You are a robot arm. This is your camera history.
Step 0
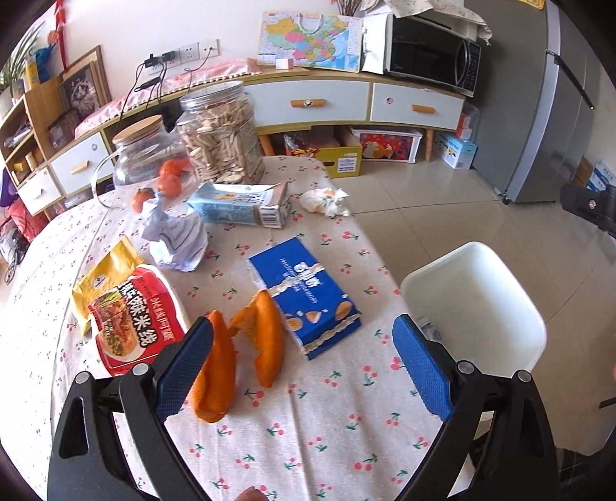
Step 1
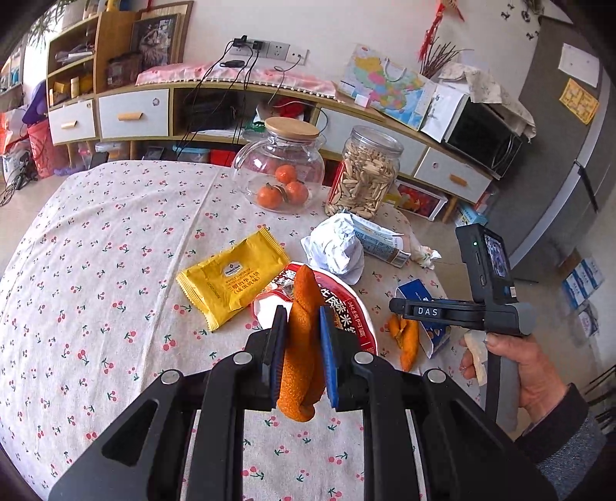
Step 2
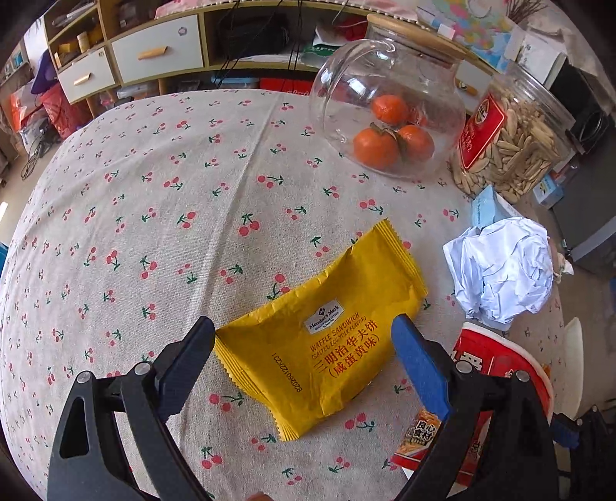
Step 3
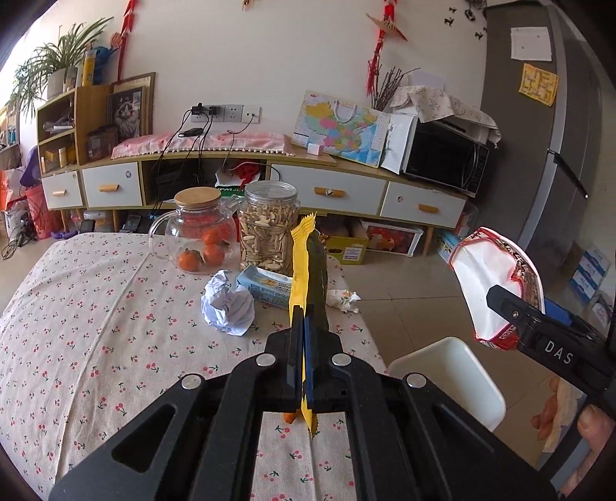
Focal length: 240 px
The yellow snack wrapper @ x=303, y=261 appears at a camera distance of 13.4 centimetres.
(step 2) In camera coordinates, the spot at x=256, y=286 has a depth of 14.2 centimetres.
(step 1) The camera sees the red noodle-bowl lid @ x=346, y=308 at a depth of 23.0 centimetres.
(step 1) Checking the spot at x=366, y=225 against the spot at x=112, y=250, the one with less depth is the spot at x=112, y=250.
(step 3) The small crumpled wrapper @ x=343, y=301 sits 36.8 centimetres from the camera.
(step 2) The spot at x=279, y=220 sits 16.2 centimetres from the camera.
